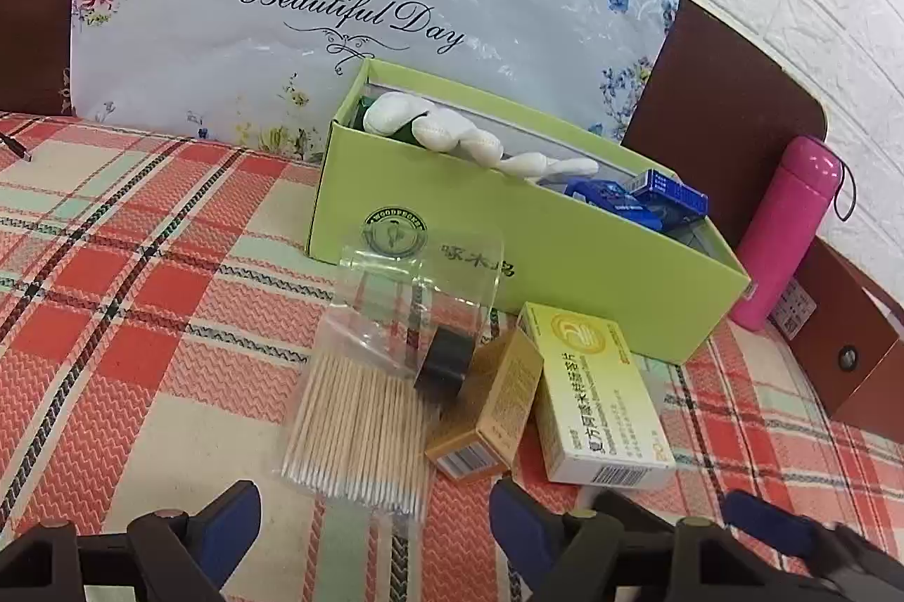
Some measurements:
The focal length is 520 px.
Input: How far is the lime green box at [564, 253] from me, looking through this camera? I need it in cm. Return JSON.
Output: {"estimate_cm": 28.3}
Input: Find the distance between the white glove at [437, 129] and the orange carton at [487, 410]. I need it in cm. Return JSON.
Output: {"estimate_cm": 13.9}
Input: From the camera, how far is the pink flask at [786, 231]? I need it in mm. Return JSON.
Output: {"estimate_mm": 356}
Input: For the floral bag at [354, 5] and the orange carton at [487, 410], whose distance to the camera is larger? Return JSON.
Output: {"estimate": "floral bag"}
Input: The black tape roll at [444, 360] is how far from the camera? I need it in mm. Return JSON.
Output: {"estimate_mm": 225}
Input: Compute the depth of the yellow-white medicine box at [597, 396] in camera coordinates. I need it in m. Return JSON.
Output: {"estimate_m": 0.251}
